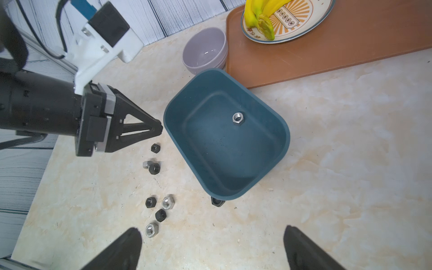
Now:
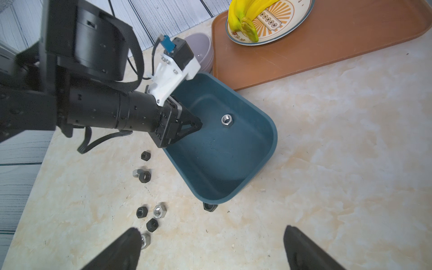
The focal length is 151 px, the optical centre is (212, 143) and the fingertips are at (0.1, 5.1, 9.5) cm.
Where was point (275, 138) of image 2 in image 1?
[288, 140]
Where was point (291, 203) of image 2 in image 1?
[298, 204]
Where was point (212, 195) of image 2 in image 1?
[220, 191]
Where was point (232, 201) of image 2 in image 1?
[240, 198]
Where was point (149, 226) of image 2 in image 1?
[158, 216]
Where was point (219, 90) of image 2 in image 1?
[231, 87]
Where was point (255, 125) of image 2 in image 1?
[267, 125]
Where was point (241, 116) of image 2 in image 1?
[253, 115]
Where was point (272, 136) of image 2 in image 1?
[285, 138]
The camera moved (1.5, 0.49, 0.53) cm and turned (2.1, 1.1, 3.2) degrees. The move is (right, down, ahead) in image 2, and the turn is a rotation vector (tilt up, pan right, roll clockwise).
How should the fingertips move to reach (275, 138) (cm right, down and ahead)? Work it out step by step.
In image 1: (288, 140)
Lens distortion: small
Corrected for the turn = (288, 140) rotated by (-2.1, -1.1, -3.2) degrees = (284, 141)
Disparity in x = 284 − 275 = 9 px, too small to triangulate
Estimated depth ≈ 21.1 cm
Right of the camera = (x − centre x) × depth / focal length = (275 − 212) × 21.1 / 151 = 8.8 cm
Down from the camera = (y − centre y) × depth / focal length = (138 − 143) × 21.1 / 151 = -0.7 cm
From the fingertips = (right, down, depth) − fingertips = (8.8, -0.7, 21.1) − (0.1, 5.1, 9.5) = (8.7, -5.8, 11.6) cm
Between the fingers? no
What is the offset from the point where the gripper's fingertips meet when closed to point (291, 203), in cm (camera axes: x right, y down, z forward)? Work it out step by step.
In image 1: (298, 204)
Lens distortion: small
Corrected for the turn = (298, 204) rotated by (-2.1, -1.1, -3.2) degrees = (299, 205)
Disparity in x = 299 − 291 = 8 px, too small to triangulate
Estimated depth ≈ 23.7 cm
Right of the camera ≈ 12.3 cm
Down from the camera ≈ 8.7 cm
From the fingertips = (right, down, depth) − fingertips = (12.3, 8.7, 23.7) − (0.1, 5.1, 9.5) = (12.2, 3.6, 14.2) cm
Between the fingers? no
